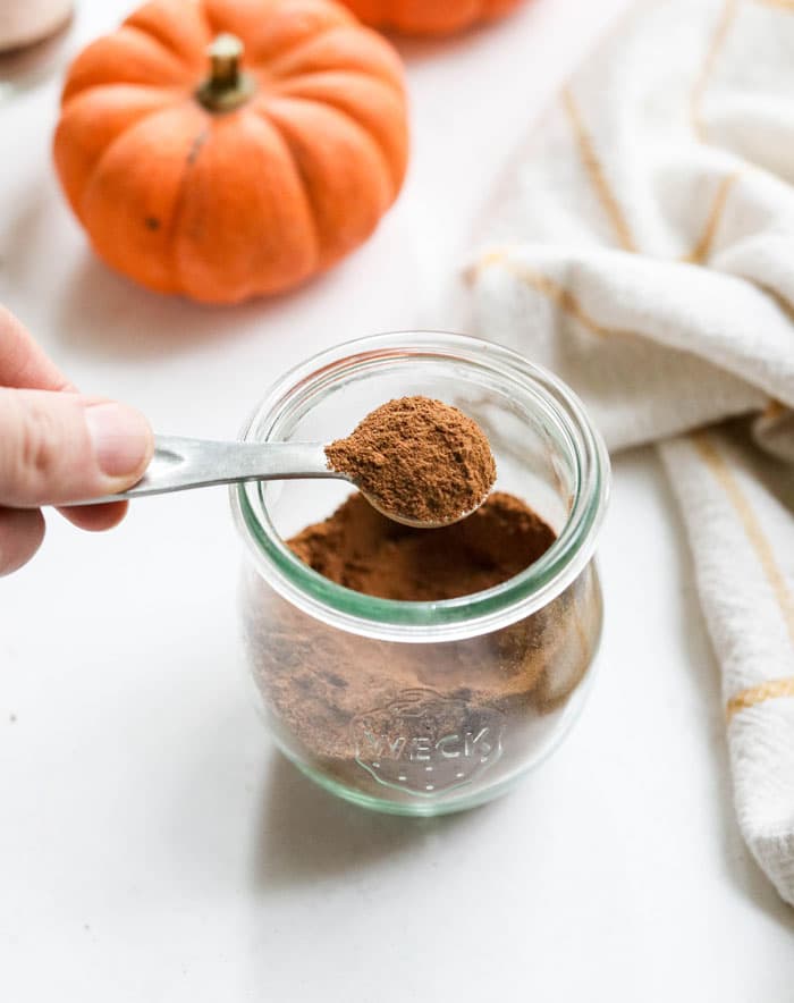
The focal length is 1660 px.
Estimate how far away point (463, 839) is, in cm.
32.6
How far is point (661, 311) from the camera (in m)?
0.37
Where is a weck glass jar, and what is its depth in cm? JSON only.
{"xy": [436, 655], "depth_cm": 29.3}
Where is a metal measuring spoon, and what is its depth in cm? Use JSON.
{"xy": [239, 466], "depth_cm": 28.8}
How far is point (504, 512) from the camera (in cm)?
32.3
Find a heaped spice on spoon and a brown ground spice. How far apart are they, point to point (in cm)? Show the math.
Heaped spice on spoon: pixel (419, 461), depth ≈ 29.3 cm
Brown ground spice: pixel (389, 673), depth ≈ 29.3 cm
Gap across the image ≈ 3.8 cm
Depth gap = 29.3 - 29.3 = 0.0 cm
Distance = √(gap across the image² + depth gap²) = √(3.8² + 0.0²) = 3.8 cm
